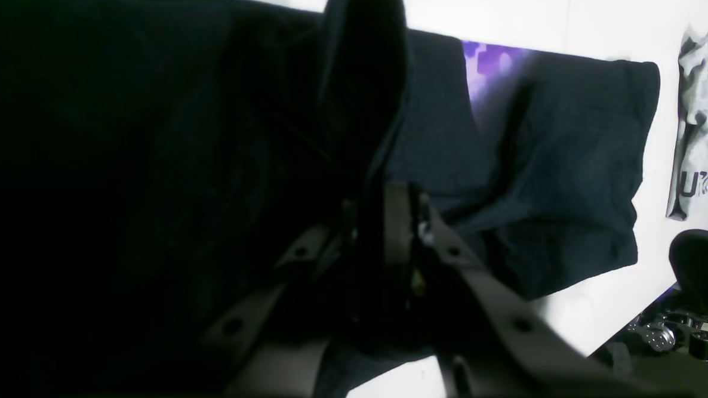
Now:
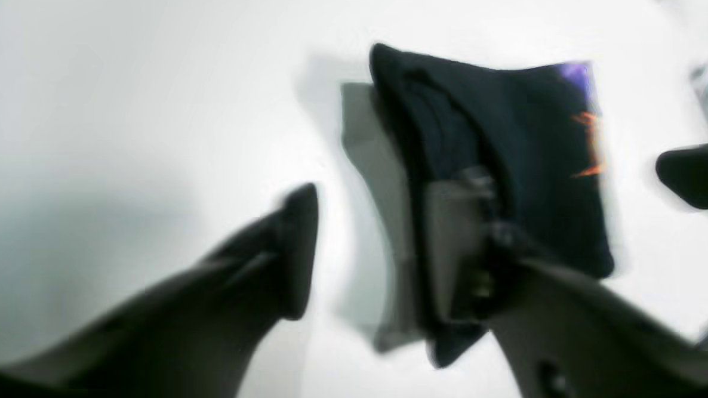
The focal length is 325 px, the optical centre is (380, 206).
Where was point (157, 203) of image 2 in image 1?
out of view
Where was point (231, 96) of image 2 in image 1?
out of view
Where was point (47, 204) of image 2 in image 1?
out of view
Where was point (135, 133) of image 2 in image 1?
out of view
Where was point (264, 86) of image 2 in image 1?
out of view
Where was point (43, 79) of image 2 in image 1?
out of view
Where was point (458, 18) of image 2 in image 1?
out of view
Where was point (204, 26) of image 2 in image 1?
out of view
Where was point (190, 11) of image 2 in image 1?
out of view
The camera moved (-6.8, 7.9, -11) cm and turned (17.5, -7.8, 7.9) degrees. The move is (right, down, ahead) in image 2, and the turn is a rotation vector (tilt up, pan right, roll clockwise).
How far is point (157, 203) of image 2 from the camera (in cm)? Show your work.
Match in image 1: out of view, so can't triangulate
Depth ≈ 17.0 cm
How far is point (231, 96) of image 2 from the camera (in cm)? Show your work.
Match in image 1: out of view, so can't triangulate
Depth ≈ 19.2 cm
